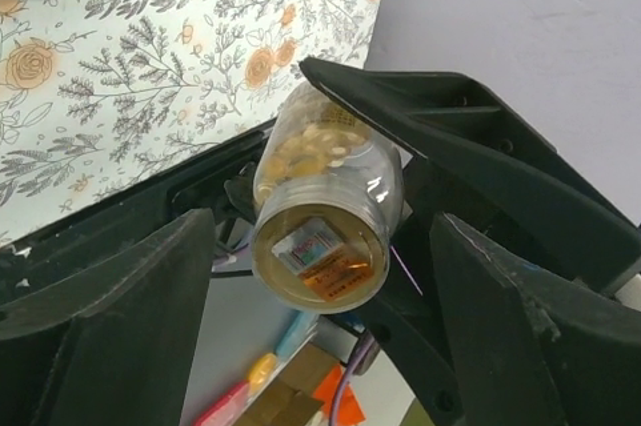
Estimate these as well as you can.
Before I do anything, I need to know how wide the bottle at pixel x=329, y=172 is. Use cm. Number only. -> 4.7
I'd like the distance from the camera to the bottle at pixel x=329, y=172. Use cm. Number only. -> 15.2
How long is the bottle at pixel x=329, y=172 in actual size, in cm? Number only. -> 6.6
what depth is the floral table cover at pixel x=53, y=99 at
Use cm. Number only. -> 30.8
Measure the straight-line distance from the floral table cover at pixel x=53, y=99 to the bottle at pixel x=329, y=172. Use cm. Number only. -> 22.9
